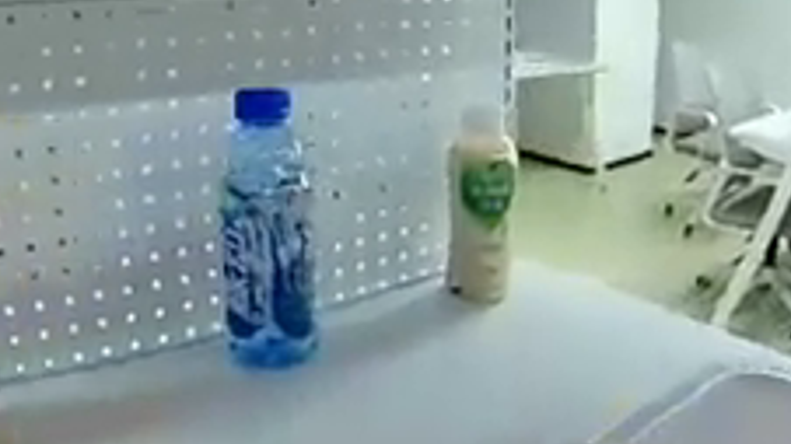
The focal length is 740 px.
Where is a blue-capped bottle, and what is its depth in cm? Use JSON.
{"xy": [267, 176], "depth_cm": 51.3}
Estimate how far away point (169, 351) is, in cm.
56.2
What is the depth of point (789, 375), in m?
0.351
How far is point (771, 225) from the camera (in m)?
2.012
